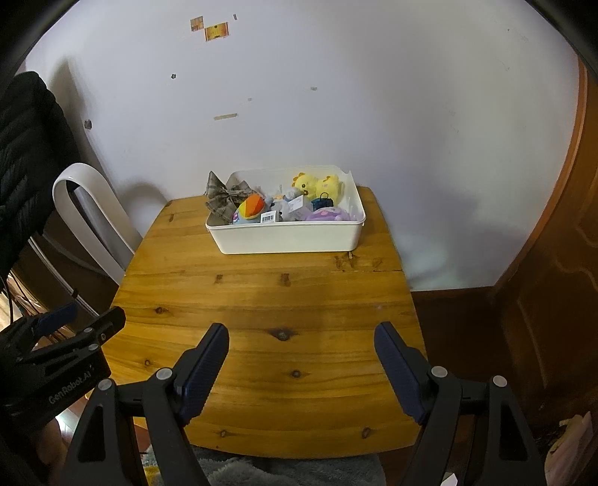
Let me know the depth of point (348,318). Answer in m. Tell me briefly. Point (348,318) is at a depth of 0.385 m.
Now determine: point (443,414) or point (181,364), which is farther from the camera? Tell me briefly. Of point (443,414) and point (181,364), the one with the larger depth is point (181,364).
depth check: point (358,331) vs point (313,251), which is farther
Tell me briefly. Comparing point (313,251) and point (358,331), the more distant object is point (313,251).
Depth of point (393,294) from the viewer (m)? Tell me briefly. The distance from the camera to point (393,294) is 0.417 m.
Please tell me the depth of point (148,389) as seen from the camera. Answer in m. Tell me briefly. The range from the camera to point (148,389) is 0.061 m.
